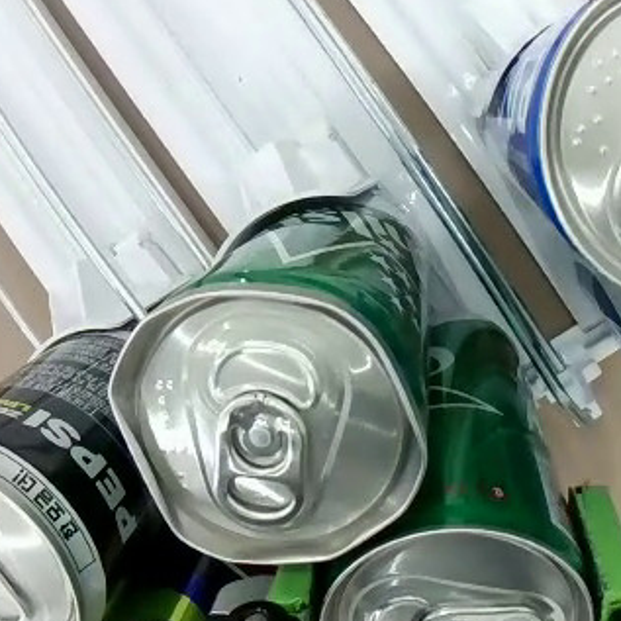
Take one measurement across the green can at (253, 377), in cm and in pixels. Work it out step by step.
True size ≈ 5.0 cm
Opposite edges: (114, 377), (422, 377)
Size in the image = 422 − 114 = 308 px
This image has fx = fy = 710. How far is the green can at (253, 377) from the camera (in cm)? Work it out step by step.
Distance from the camera = focal length × true size ÷ size in the image = 710 × 5.0 ÷ 308 = 11.5 cm
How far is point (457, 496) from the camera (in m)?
0.115
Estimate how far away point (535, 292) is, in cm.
24.1
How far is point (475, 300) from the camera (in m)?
0.239
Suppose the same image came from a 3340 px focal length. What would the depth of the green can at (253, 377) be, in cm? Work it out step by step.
Distance from the camera = focal length × true size ÷ size in the image = 3340 × 5.0 ÷ 308 = 54.2 cm
